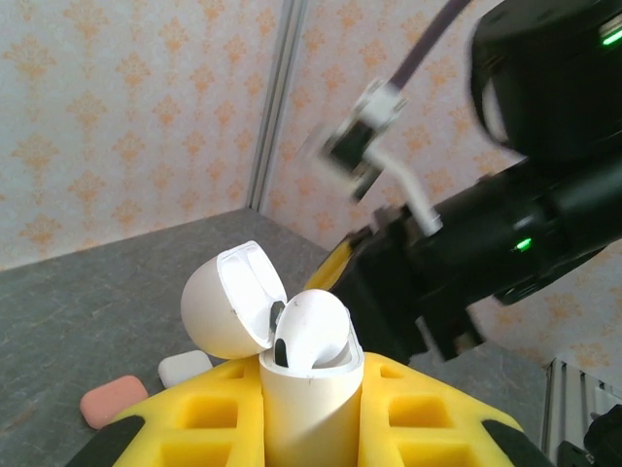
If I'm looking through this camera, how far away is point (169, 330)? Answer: About 20 in
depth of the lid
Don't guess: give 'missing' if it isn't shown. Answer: About 3 in
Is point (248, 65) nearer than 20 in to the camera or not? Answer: No
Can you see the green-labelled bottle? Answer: No
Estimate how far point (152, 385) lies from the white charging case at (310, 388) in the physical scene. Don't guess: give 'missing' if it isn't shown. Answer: About 17 in
